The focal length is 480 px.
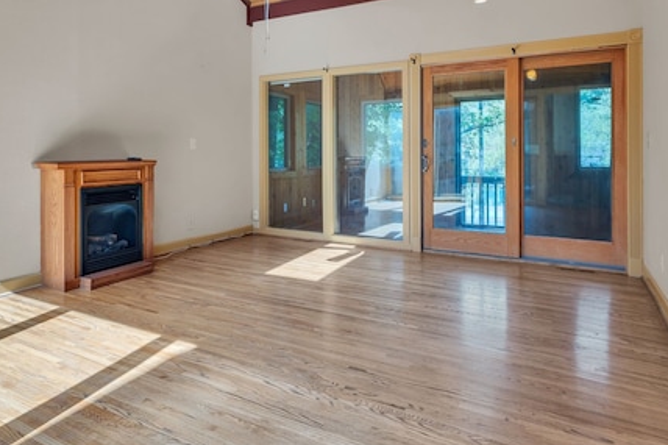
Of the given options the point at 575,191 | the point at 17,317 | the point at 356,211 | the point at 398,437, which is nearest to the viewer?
the point at 398,437

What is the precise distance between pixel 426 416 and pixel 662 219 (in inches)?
100

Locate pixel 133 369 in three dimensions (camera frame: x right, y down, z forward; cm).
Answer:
(-105, 76, 245)

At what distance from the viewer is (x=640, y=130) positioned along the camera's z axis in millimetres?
4421

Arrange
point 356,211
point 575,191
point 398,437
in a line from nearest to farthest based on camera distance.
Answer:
point 398,437, point 575,191, point 356,211

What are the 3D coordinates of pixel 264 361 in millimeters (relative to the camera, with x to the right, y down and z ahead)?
(-385, 742, 2619)

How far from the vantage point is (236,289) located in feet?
12.8

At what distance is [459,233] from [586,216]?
1.18 metres

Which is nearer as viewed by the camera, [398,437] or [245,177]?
[398,437]

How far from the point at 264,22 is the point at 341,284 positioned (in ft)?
12.7

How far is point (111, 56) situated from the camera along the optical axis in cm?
432

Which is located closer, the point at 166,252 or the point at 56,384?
the point at 56,384

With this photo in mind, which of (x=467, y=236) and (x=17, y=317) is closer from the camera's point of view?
(x=17, y=317)

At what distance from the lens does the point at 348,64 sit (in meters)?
5.66

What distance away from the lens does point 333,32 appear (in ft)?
18.7

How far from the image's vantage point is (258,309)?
3.45 metres

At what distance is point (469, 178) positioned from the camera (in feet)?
17.3

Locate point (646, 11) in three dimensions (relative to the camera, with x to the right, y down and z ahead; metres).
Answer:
(2.55, -1.74, 4.09)

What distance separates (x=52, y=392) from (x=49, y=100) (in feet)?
8.82

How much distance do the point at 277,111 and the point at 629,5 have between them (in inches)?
153

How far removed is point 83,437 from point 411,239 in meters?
4.17

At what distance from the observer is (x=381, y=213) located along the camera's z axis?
5.76m

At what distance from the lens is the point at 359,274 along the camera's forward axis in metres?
4.54
